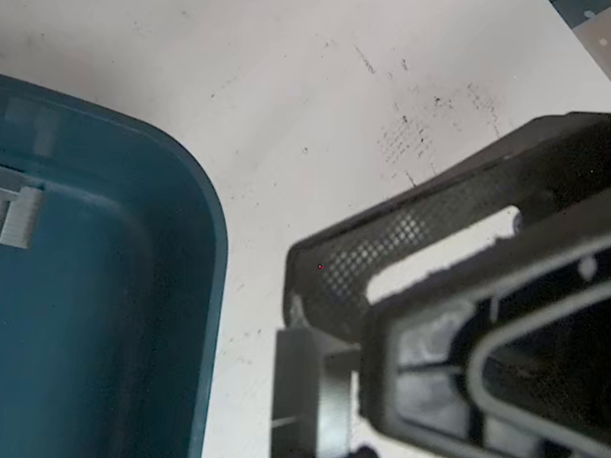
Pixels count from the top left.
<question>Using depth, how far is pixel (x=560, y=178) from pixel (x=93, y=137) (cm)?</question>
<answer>Approx. 20.0 centimetres</answer>
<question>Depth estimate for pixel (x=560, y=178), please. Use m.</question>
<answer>Approx. 0.128 metres</answer>
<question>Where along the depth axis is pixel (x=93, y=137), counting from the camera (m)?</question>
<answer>Approx. 0.265 metres</answer>
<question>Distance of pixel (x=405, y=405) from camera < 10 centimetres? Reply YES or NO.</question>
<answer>YES</answer>
